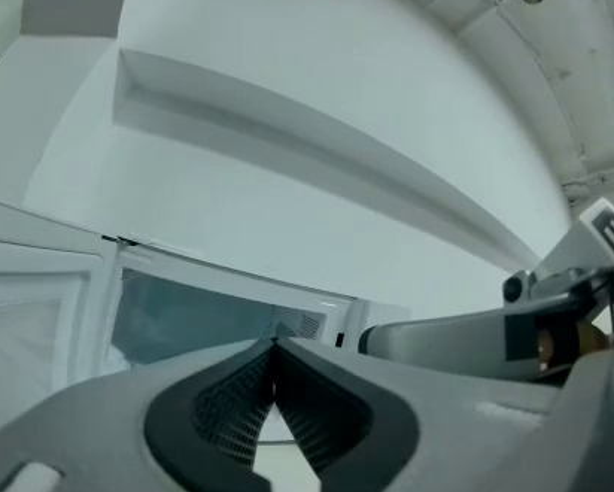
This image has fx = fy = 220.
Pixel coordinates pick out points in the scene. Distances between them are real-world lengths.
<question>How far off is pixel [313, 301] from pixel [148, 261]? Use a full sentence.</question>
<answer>Measured in 3D, the distance from pixel [148, 261] to pixel [313, 301] is 22.3 centimetres.</answer>
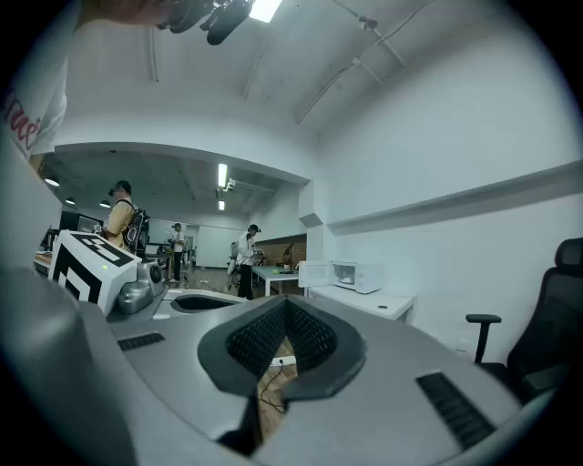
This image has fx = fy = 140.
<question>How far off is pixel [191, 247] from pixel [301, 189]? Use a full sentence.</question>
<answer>Measured in 3D, the distance from pixel [301, 189] to pixel [191, 247] is 557.9 centimetres.</answer>
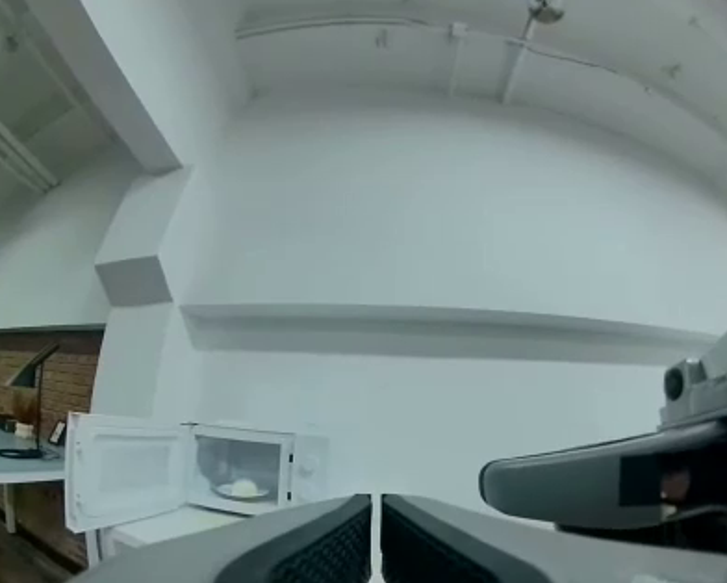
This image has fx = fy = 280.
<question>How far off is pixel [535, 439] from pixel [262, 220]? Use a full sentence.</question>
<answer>Measured in 3D, the distance from pixel [262, 220] to pixel [535, 439] is 151.1 centimetres.</answer>
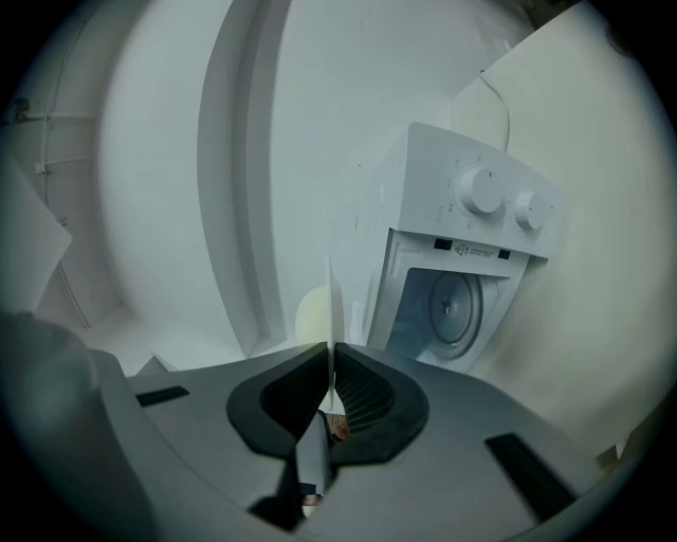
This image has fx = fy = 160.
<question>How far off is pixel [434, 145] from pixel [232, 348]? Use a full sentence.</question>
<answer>Measured in 3D, the distance from pixel [232, 348] to pixel [434, 145] is 89.4 centimetres.</answer>
